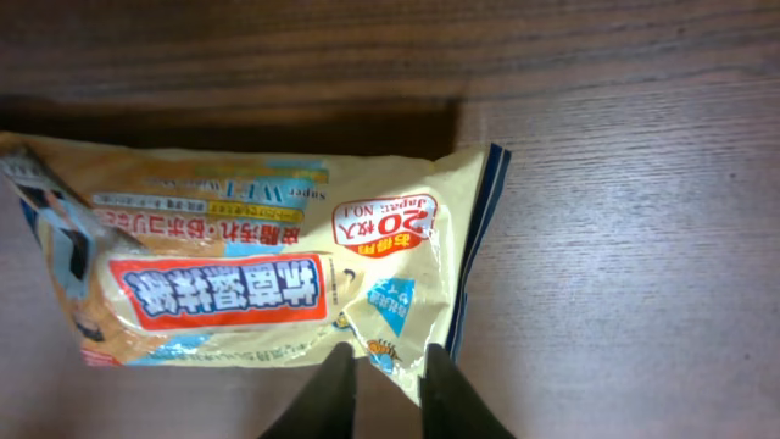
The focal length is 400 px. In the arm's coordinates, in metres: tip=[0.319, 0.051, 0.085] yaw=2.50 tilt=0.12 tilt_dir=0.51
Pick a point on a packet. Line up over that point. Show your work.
Packet: at (237, 260)
Where the gripper would land: (395, 234)
Offset right in the picture ≈ -0.060 m
Offset up in the picture ≈ -0.013 m
Picture right, in the arm's axes = (cos(yaw), sin(yaw)) = (cos(2.50), sin(2.50)) = (-0.801, 0.598)
Picture up, in the arm's axes = (-sin(yaw), cos(yaw)) = (-0.598, -0.801)
Move = offset right × picture right + offset up × picture up = -0.060 × (-0.801, 0.598) + (-0.013) × (-0.598, -0.801) = (0.056, -0.025) m
Goal = tip + move = (0.319, 0.051) + (0.056, -0.025) = (0.375, 0.026) m
Distance to move = √(0.056² + (-0.025)²) = 0.061 m
Lined up to begin with (within 0.02 m)? 0.061 ≥ 0.02, so no
